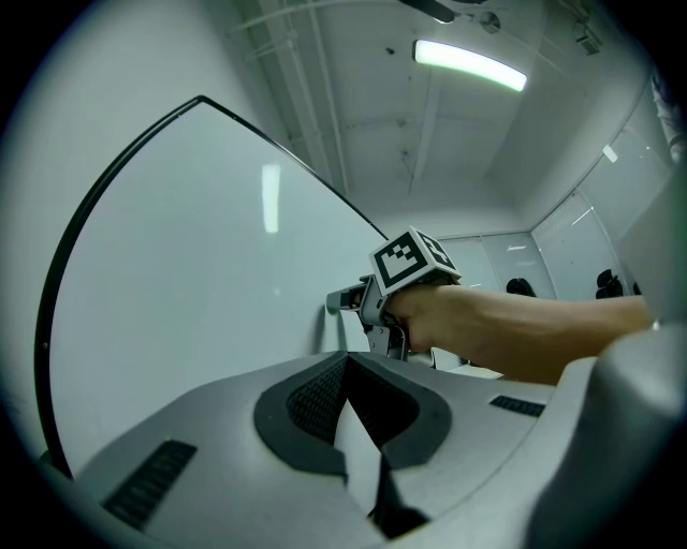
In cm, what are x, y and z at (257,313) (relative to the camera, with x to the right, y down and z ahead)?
(-11.3, 5.3, 19.0)

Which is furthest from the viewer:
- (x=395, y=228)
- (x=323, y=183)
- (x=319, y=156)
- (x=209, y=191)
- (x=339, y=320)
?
(x=395, y=228)

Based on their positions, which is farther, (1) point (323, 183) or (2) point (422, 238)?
(1) point (323, 183)

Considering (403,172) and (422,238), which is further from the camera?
(403,172)

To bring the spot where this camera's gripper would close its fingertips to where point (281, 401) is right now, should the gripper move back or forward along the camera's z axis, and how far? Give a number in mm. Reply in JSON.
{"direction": "back", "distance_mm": 60}

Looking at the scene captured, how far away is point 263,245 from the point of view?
0.743 ft

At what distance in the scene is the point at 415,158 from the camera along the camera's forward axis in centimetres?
202.4

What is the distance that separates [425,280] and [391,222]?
242.7cm

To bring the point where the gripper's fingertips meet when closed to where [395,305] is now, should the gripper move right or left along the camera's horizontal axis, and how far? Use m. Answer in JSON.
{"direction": "right", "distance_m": 0.047}

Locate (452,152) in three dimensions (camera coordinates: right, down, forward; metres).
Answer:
(1.722, -1.930, 1.965)

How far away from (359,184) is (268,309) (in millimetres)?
2904

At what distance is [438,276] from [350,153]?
8.452 ft

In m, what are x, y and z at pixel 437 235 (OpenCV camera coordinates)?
(1.366, -0.553, 2.181)

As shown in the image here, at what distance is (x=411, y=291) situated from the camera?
16.1 cm

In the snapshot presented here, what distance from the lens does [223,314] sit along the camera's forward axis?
15.6 centimetres

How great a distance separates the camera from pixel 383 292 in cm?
16.9

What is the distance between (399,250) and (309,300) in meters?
0.170

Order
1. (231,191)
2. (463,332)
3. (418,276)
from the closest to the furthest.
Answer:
(463,332) < (418,276) < (231,191)

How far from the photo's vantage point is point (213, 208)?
0.173m

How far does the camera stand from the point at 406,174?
7.961ft

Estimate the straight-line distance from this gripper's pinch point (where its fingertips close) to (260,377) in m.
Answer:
0.066

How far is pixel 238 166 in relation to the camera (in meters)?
0.216

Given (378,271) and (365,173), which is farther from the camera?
(365,173)

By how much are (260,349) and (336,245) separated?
0.909 feet

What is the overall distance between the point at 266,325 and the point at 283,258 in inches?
4.20

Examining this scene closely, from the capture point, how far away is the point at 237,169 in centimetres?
21.4

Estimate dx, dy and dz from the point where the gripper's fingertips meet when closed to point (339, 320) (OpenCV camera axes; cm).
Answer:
(-1.9, 4.1, 20.4)
